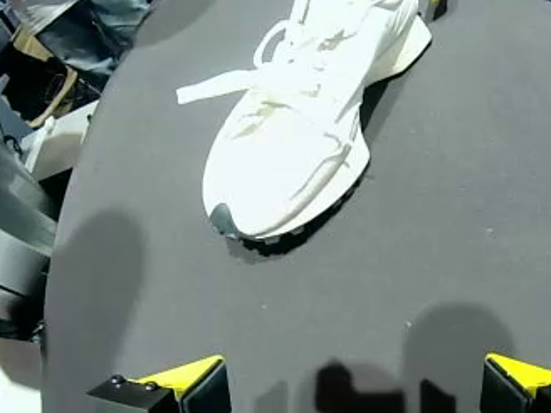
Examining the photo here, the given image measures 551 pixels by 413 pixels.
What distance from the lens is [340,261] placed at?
239 millimetres

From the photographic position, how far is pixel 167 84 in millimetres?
399

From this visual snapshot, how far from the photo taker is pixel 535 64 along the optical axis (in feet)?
0.877

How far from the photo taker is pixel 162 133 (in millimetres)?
357

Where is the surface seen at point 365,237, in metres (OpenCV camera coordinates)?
(0.062, 0.021, 0.241)

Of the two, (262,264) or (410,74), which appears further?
(410,74)

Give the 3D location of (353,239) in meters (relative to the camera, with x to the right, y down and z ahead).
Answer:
(0.054, 0.023, 0.243)

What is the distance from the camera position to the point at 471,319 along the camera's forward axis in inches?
7.58

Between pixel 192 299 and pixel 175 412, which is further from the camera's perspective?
pixel 192 299

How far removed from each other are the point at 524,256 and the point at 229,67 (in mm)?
342

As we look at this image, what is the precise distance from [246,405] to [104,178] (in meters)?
0.272

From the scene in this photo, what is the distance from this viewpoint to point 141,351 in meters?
0.254

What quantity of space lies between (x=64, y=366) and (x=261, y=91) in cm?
29.9

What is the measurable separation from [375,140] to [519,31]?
23.6cm

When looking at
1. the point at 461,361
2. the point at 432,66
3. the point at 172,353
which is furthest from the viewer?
the point at 432,66

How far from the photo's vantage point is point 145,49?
1.527 feet

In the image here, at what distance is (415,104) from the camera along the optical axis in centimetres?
28.1
